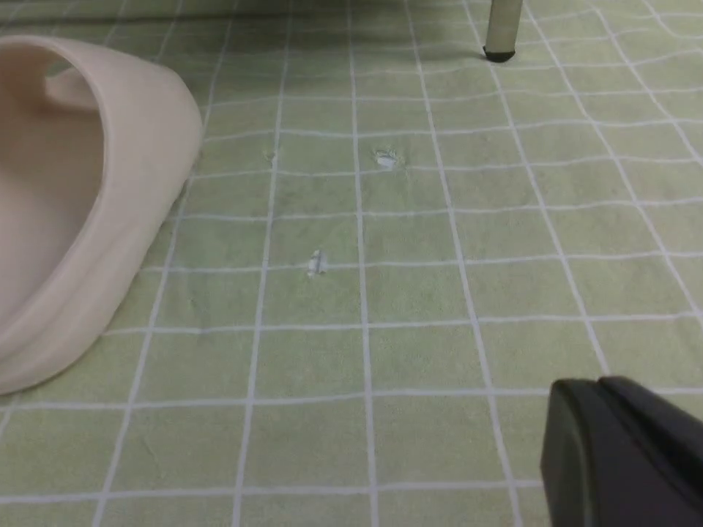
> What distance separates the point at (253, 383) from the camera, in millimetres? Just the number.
280
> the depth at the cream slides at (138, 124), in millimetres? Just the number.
334
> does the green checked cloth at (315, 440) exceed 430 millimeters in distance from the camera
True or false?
false
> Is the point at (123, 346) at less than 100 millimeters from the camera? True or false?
false
